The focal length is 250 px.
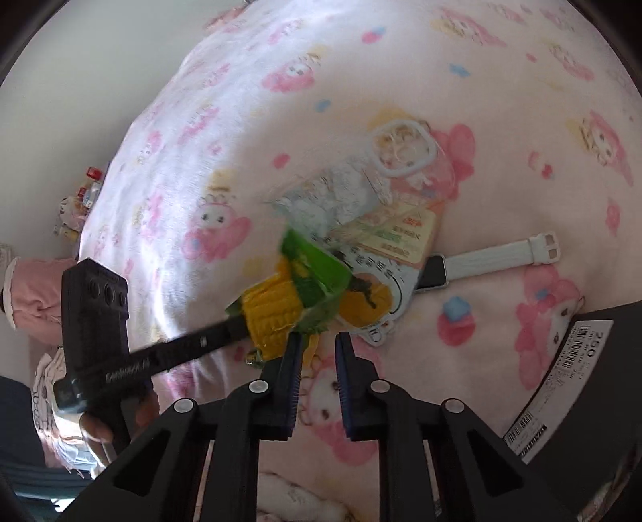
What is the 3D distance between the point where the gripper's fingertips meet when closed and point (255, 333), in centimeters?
4.6

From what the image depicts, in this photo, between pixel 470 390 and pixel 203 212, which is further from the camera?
pixel 203 212

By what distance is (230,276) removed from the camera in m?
0.211

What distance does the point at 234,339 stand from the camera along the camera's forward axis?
0.159 meters

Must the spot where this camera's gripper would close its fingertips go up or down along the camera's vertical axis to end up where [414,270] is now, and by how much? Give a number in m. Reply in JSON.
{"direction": "up", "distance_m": 0.040}

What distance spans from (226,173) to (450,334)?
254 mm

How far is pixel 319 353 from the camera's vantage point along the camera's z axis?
0.169 m

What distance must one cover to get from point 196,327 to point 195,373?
0.160ft

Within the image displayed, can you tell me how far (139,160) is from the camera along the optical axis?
0.361 meters

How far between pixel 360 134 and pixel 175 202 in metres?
0.231

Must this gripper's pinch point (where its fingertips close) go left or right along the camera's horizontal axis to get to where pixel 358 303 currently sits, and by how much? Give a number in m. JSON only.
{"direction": "right", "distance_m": 0.027}

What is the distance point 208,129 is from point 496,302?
0.377m

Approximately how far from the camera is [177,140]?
30.7 cm

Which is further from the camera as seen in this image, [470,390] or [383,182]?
[383,182]

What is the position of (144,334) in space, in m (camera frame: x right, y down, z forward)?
(-0.227, 0.078, 0.258)

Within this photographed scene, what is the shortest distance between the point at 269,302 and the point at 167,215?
0.717 ft

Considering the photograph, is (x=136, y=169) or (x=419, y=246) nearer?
(x=419, y=246)

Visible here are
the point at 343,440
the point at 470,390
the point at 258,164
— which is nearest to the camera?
the point at 470,390

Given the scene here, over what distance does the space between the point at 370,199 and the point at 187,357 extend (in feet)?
0.546

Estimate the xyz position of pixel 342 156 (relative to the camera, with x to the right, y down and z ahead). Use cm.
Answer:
(2.0, -9.7, 18.7)

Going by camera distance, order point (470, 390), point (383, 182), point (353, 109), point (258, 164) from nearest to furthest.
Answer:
point (470, 390), point (383, 182), point (353, 109), point (258, 164)

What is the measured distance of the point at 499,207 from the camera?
0.433ft

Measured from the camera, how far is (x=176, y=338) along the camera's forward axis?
137mm

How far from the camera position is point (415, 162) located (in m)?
0.160

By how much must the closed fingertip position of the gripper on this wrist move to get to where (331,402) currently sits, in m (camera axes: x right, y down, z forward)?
(0.008, 0.052, 0.027)

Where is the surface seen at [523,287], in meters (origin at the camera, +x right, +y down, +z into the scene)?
(0.134, 0.008, 0.120)

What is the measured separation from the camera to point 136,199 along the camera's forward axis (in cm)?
32.0
